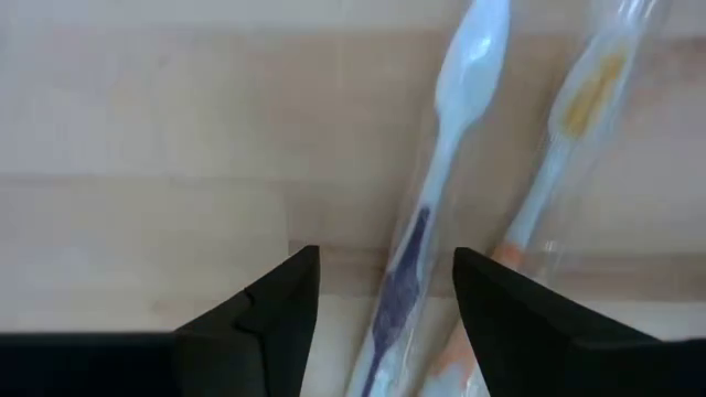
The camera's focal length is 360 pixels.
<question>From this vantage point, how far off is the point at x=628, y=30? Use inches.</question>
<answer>3.7 inches, roughly.</answer>
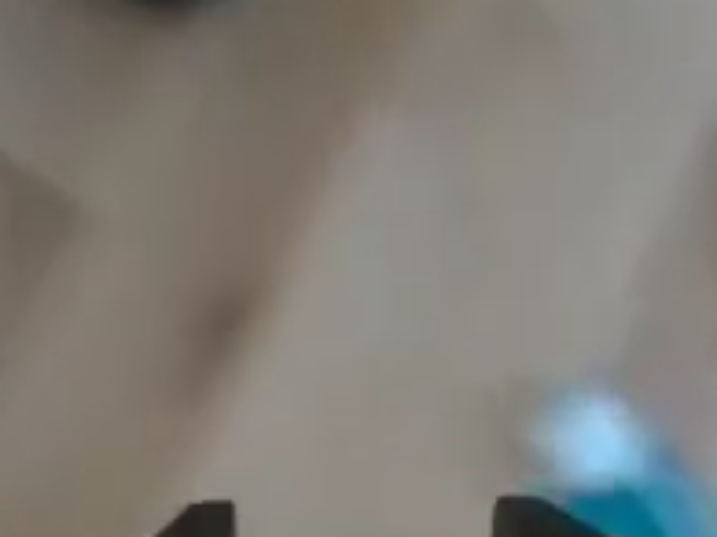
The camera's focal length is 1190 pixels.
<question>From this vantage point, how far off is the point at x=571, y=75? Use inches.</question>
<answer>12.3 inches, roughly.</answer>
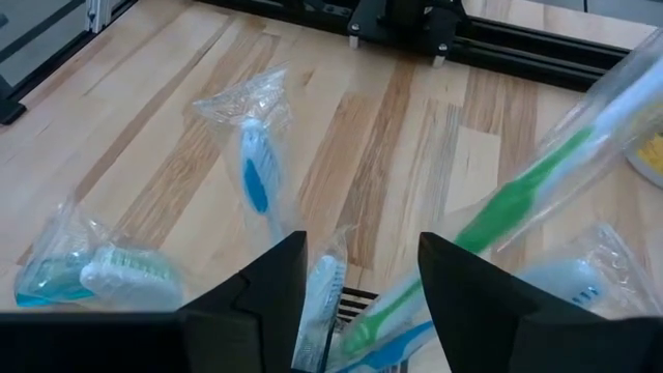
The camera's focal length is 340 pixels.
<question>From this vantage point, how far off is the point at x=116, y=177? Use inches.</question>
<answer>12.2 inches, roughly.</answer>
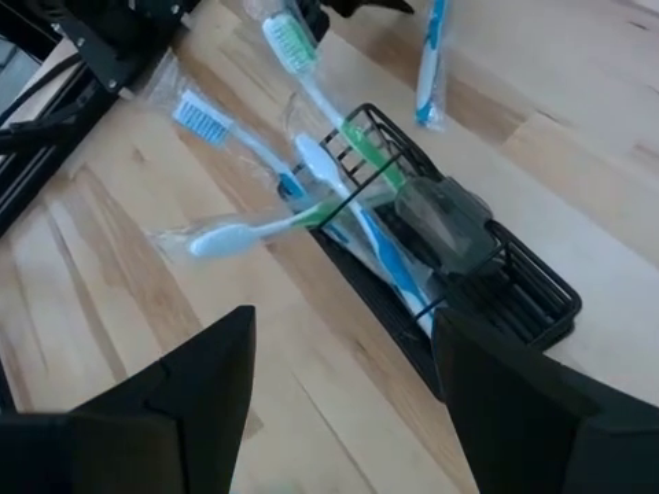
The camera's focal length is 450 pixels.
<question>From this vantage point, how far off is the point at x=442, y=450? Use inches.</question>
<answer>11.3 inches, roughly.</answer>
